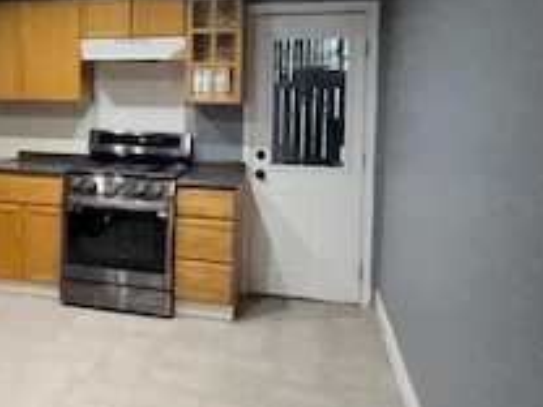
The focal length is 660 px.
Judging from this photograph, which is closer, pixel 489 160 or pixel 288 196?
pixel 489 160

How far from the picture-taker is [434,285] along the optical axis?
2964 mm

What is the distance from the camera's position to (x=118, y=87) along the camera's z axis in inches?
199

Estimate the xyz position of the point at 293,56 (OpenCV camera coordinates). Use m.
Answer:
(0.12, -1.08, 4.97)

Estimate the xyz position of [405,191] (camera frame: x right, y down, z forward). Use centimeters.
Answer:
(64, -8, 382)

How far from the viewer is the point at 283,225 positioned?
514cm

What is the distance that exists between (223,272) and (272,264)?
752mm

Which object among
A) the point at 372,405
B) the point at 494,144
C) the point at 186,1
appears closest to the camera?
the point at 494,144

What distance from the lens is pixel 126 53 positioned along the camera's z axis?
471cm

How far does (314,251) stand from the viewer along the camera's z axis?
203 inches

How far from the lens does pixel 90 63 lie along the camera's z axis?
4996 millimetres

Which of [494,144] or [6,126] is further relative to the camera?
[6,126]

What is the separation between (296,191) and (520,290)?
3272 mm

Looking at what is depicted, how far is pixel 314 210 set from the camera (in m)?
5.11

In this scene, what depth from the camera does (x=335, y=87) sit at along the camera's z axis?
5000mm

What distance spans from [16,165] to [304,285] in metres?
2.30

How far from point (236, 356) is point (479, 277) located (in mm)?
1977

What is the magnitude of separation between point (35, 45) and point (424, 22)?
2.86 m

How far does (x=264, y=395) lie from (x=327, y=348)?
0.83m

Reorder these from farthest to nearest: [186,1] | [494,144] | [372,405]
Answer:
[186,1]
[372,405]
[494,144]

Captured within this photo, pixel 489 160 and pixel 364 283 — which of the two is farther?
pixel 364 283

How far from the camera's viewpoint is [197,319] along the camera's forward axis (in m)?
4.51

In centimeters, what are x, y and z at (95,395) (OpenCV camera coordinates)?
(-86, 93, 322)
